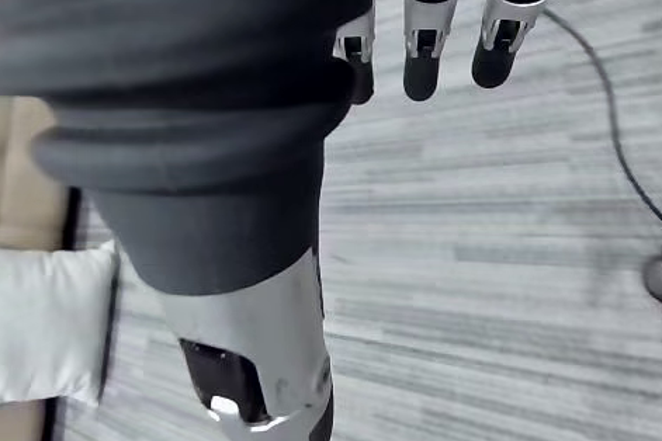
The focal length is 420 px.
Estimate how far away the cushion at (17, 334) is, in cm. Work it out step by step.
True size ≈ 36.4 cm
Endpoints: (16, 400), (19, 251)
Size in pixels = √((19 - 16)² + (400 - 251)²) = 149 px
Distance from the camera = focal length × true size / size in pixels = 420 × 36.4 / 149 = 102.6 cm
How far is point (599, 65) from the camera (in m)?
0.595
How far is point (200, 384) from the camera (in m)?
0.079
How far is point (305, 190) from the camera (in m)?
0.070
